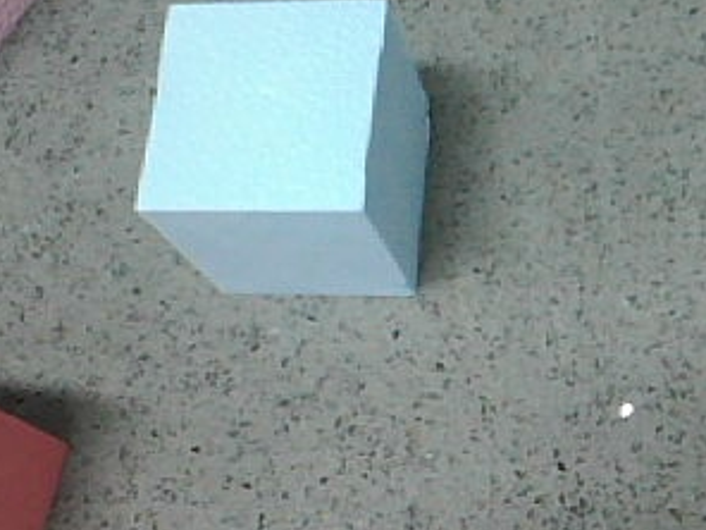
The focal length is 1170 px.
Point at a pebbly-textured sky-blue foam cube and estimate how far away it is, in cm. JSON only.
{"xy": [287, 144], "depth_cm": 28.9}
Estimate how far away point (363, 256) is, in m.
0.310
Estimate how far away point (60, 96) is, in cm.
38.5
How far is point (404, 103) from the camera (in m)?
0.321
